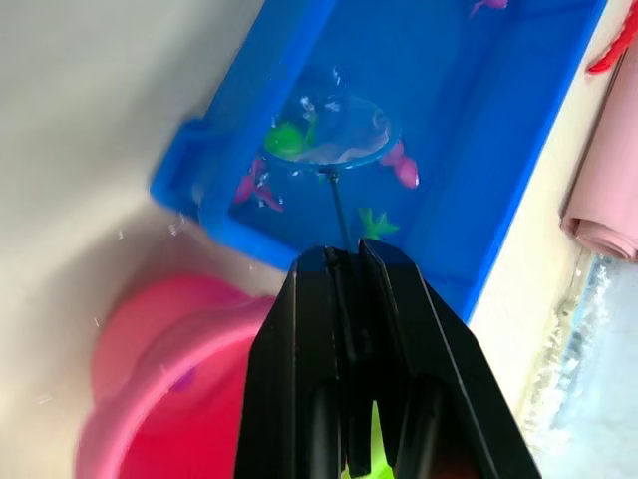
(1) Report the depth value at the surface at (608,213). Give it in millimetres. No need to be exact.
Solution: 379
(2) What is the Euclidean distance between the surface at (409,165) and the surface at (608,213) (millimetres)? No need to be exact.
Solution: 254
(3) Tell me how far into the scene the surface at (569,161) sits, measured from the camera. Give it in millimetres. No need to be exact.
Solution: 422
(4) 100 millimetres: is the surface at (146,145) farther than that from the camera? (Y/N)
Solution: Y
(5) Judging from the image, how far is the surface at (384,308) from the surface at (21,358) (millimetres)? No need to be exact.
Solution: 177
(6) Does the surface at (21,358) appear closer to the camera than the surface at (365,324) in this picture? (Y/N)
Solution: N
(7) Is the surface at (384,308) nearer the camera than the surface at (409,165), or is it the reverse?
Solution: surface at (384,308)
